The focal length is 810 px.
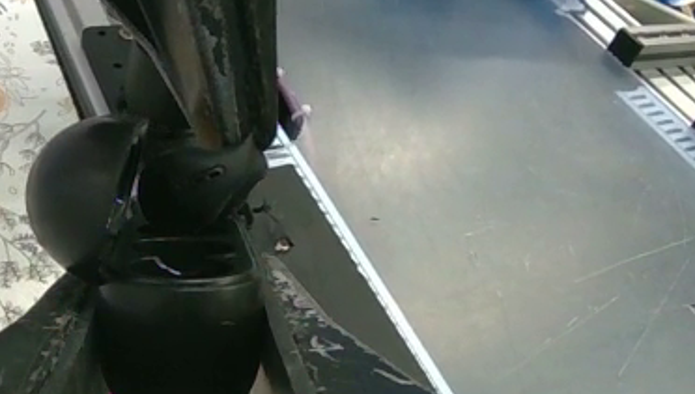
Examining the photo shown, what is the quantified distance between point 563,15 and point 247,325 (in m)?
0.79

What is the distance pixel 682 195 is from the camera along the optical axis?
0.68 meters

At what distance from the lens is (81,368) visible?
9.3cm

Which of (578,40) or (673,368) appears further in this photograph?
(578,40)

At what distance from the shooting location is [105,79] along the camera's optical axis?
54.7 centimetres

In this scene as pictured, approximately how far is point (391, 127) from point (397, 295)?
0.534 ft

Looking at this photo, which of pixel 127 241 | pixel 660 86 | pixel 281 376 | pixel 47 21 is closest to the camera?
pixel 281 376

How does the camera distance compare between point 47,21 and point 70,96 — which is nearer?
point 70,96

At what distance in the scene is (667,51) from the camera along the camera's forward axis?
81.8cm

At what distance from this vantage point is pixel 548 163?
2.145 ft

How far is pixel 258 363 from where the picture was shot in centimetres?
11.3

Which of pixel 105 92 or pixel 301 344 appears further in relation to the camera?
pixel 105 92

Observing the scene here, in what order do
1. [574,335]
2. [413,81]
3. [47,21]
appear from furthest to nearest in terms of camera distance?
[413,81], [47,21], [574,335]

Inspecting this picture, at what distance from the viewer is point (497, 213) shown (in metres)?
0.59

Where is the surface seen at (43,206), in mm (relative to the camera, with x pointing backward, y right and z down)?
(-107, -42, 1)

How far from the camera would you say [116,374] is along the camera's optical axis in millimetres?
105

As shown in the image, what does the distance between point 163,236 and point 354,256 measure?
39.3 centimetres

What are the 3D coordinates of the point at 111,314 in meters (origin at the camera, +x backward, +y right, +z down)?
(-0.104, -0.032, 0.016)

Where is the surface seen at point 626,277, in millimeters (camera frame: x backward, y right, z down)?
(-586, 182, 53)

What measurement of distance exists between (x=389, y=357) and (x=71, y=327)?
0.38 m

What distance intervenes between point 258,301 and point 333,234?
0.40 metres

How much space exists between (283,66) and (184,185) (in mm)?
515

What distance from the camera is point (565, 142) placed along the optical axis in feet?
2.23
